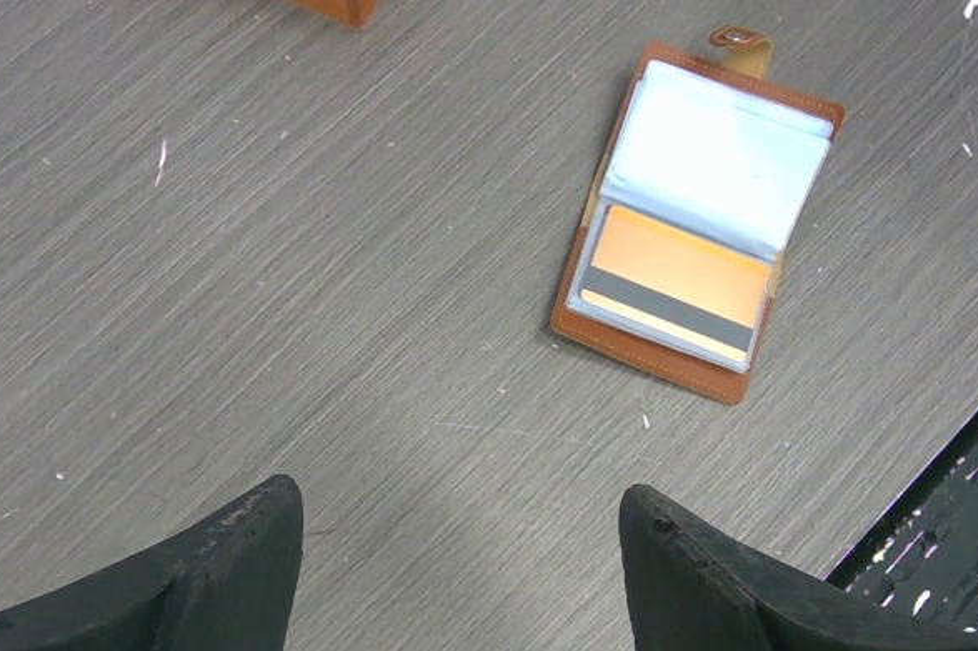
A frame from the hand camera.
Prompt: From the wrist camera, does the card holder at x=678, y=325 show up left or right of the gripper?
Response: Right.

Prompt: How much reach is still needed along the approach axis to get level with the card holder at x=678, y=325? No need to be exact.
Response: 17 cm.

